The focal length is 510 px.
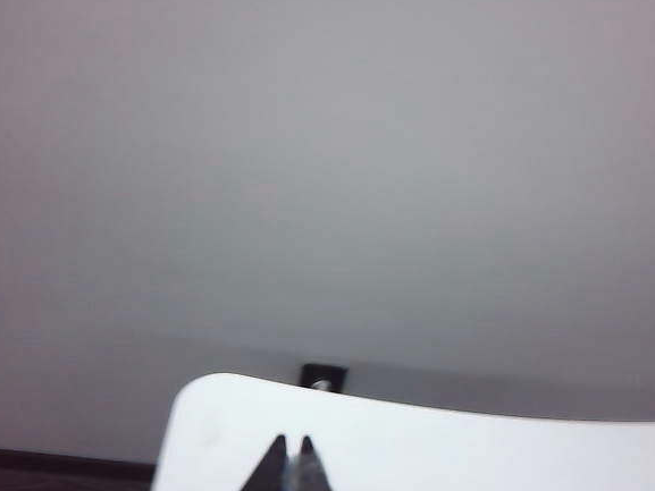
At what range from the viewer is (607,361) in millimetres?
1020

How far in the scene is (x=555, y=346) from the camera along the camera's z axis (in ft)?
3.283

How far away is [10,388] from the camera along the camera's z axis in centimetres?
110.4

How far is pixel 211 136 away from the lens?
2.582 ft

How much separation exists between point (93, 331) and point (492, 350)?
77.4 cm

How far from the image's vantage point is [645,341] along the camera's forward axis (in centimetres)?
99.2

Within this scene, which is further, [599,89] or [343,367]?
[343,367]

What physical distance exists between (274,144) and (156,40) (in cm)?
21.2

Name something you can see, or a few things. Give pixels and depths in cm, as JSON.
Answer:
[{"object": "table", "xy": [478, 463], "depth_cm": 52.7}, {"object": "small dark fitting", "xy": [322, 375], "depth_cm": 104.4}]

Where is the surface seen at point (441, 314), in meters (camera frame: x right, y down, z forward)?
(0.214, 0.131, 0.964)

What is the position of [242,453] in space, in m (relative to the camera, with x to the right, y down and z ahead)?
(-0.081, 0.199, 0.496)

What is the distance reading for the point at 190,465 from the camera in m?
0.476

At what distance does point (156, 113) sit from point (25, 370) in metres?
0.650

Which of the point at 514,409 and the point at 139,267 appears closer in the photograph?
the point at 139,267

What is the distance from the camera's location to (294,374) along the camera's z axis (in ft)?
3.474

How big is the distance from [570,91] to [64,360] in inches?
40.74

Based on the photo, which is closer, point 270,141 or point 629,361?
point 270,141

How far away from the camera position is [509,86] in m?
0.738
